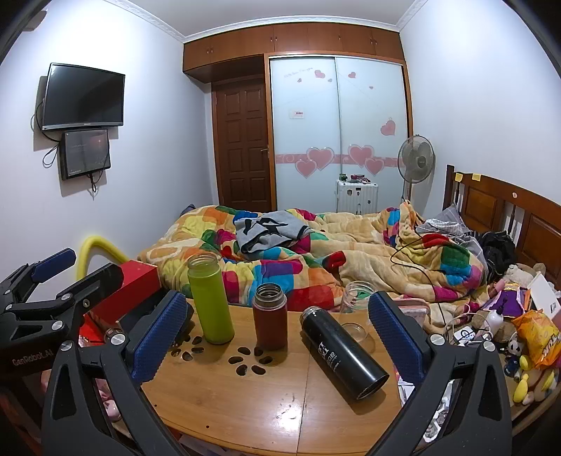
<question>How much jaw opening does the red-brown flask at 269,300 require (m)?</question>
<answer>0.058 m</answer>
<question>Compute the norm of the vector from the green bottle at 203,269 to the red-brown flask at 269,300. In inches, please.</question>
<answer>4.7 in</answer>
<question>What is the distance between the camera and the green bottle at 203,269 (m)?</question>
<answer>0.341 m</answer>
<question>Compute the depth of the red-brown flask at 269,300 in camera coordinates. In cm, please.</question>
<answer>34.0 cm</answer>
